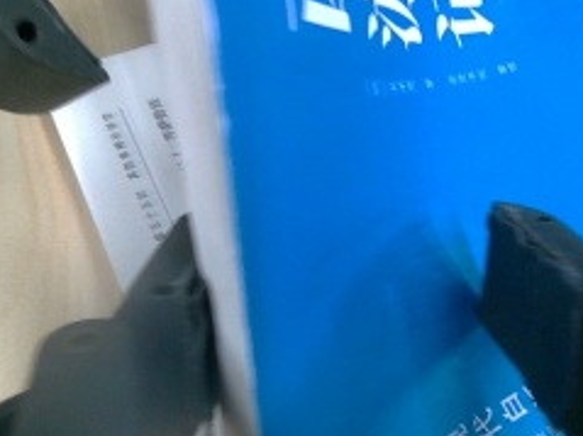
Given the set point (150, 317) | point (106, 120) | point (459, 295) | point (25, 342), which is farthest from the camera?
point (106, 120)

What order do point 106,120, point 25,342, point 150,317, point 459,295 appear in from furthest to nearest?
point 106,120 → point 25,342 → point 459,295 → point 150,317

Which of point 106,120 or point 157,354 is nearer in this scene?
point 157,354

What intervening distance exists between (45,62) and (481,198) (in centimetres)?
7.7

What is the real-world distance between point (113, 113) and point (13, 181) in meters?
0.032

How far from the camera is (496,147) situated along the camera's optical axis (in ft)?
0.354

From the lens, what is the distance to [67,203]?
0.142 metres

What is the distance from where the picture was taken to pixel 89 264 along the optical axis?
136 mm

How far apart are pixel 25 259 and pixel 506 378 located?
4.49 inches

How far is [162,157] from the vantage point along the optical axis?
0.152 m

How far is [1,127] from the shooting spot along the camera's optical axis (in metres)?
0.150

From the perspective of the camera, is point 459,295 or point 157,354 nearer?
point 157,354

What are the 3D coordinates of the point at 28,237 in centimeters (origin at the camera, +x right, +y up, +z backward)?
(-6.7, -0.5, -13.7)

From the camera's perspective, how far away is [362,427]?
0.080m

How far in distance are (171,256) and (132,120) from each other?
8.7 centimetres

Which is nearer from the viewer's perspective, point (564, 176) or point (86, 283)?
point (564, 176)

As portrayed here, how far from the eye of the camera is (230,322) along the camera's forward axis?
79mm

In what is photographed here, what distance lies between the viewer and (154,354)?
0.070 meters

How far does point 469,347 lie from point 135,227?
91mm

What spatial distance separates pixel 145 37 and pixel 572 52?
125 mm

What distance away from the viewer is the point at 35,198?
142 millimetres

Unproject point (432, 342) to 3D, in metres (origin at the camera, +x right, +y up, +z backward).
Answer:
(0.023, -0.021, -0.087)

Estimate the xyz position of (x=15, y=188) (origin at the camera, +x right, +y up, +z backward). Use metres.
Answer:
(-0.073, 0.008, -0.143)
